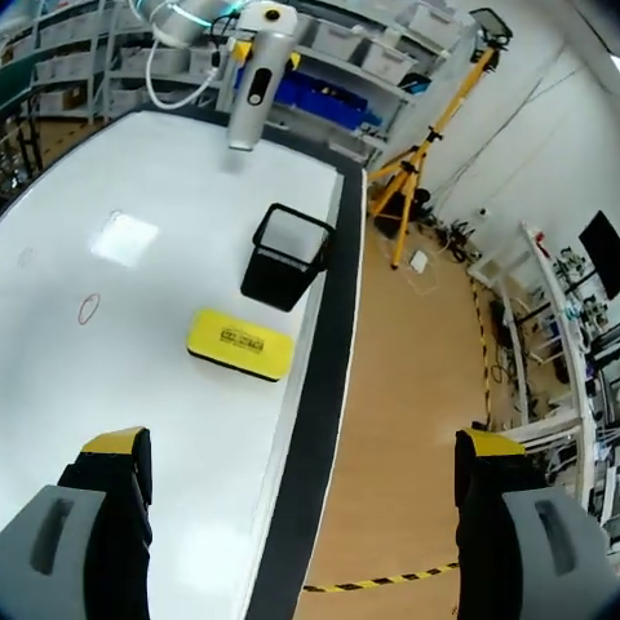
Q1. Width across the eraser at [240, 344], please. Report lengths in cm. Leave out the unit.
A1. 5.1

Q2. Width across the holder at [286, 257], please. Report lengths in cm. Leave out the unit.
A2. 7.2

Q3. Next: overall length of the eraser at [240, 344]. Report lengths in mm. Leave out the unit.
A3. 114

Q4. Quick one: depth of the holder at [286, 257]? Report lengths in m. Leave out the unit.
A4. 0.261

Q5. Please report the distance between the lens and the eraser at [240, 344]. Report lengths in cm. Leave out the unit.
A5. 27.6

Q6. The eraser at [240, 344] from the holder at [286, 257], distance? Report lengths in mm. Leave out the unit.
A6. 100

